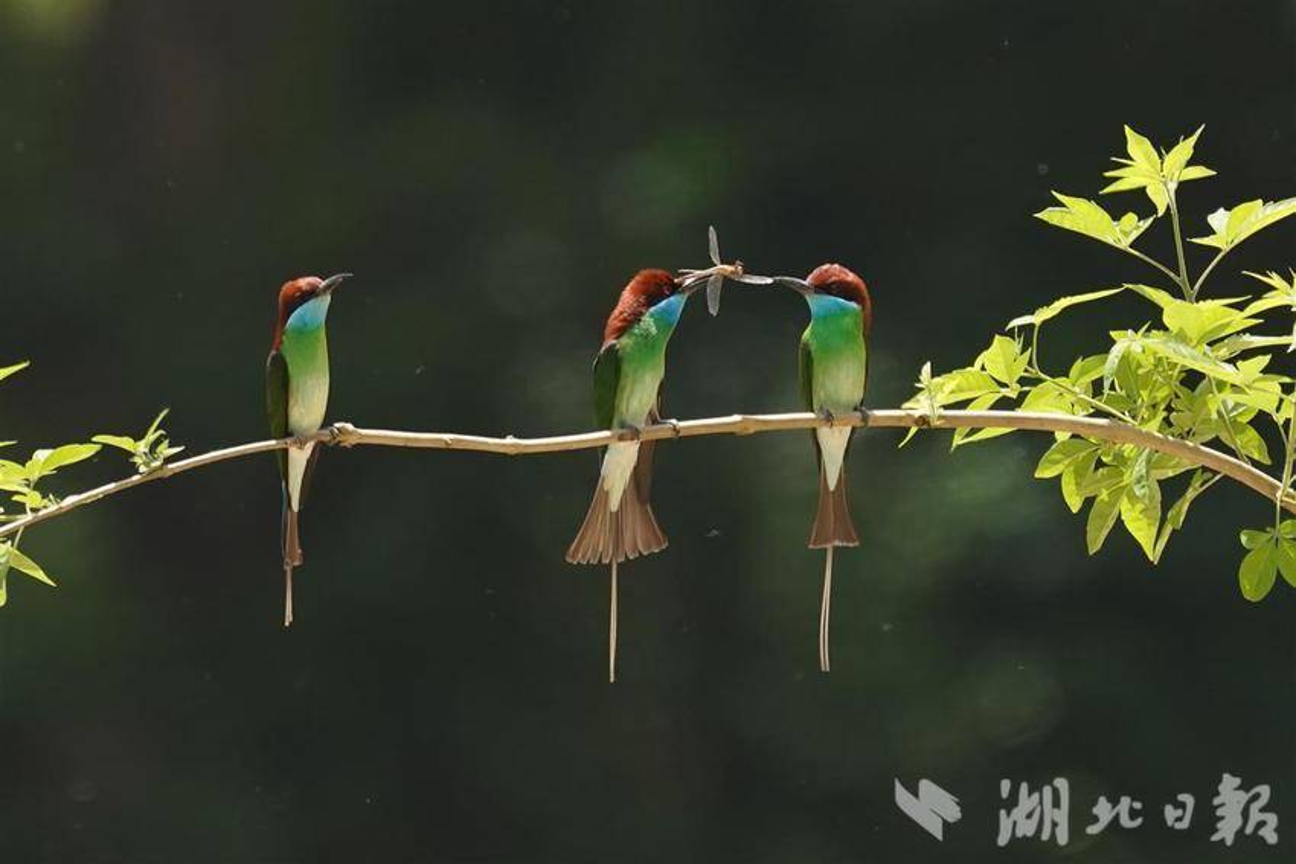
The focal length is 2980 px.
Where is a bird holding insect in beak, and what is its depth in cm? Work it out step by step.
Location: (635, 409)
Opposite edges: (610, 680), (711, 232)
Size in pixels = √((711 - 610)² + (680 - 232)²) = 459 px
True size ≈ 30.5 cm
Depth = focal length · true size / size in pixels = 2980 · 30.5 / 459 = 198.0 cm
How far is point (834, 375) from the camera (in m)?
2.067
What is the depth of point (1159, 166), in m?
1.693
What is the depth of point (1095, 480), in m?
1.654
